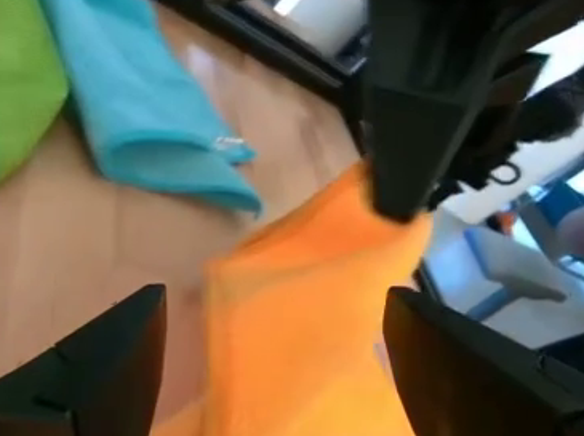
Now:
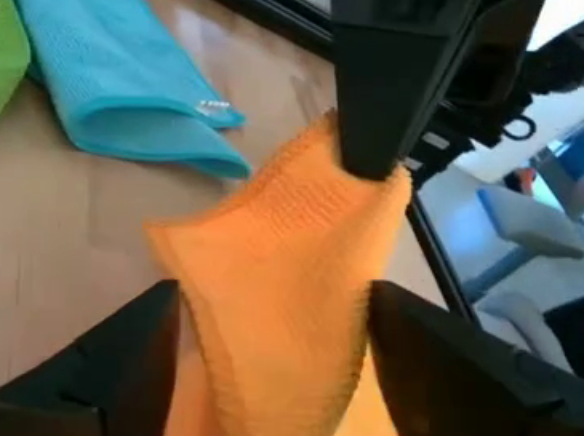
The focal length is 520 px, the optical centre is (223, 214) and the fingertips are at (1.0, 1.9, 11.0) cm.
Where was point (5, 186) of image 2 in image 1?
[40, 210]
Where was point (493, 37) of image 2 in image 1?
[497, 101]
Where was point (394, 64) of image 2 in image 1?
[422, 120]
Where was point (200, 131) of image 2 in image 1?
[217, 165]
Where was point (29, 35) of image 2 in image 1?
[66, 70]
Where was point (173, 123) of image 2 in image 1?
[193, 157]
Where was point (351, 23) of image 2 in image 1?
[384, 87]
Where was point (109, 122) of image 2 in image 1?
[136, 153]
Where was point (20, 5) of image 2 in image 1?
[58, 41]
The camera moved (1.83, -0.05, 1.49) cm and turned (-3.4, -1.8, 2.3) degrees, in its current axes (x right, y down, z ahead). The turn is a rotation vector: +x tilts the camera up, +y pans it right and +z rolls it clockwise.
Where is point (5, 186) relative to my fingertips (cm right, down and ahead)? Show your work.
Same point in image 1: (40, 210)
Lens distortion: small
With the camera's turn undone = (40, 210) rotated by (3.4, 1.8, -2.3) degrees = (57, 186)
Shift in x = 57 - 5 = 52 px
Pixels from centre = 57 - 223 = -166 px
Depth = (focal length * move right - pixels from centre * move ahead) / shift = (520 * 1.83 - (-166) * 1.49) / 52 = (951.6 - (-247.34)) / 52 = 1198.94 / 52 = 23.1 cm
Right of the camera = (x - centre x) * depth / focal length = (5 - 223) * 23.1 / 520 = -9.7 cm
Down from the camera = (y - centre y) * depth / focal length = (186 - 214) * 23.1 / 520 = -1.2 cm
From the fingertips = (right, down, depth) - fingertips = (-9.7, -1.2, 23.1) - (1.0, 1.9, 11.0) = (-10.7, -3.1, 12.1) cm
Between the fingers? no
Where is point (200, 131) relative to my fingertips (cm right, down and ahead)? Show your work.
Same point in image 1: (217, 165)
Lens distortion: small
With the camera's turn undone = (217, 165) rotated by (3.4, 1.8, -2.3) degrees = (231, 134)
Shift in x = 231 - 200 = 31 px
Pixels from centre = 231 - 223 = 8 px
Depth = (focal length * move right - pixels from centre * move ahead) / shift = (520 * 1.83 - 8 * 1.49) / 31 = (951.6 - 11.92) / 31 = 939.68 / 31 = 30.3 cm
Right of the camera = (x - centre x) * depth / focal length = (200 - 223) * 30.3 / 520 = -1.3 cm
Down from the camera = (y - centre y) * depth / focal length = (131 - 214) * 30.3 / 520 = -4.8 cm
From the fingertips = (right, down, depth) - fingertips = (-1.3, -4.8, 30.3) - (1.0, 1.9, 11.0) = (-2.3, -6.7, 19.3) cm
Between the fingers? no
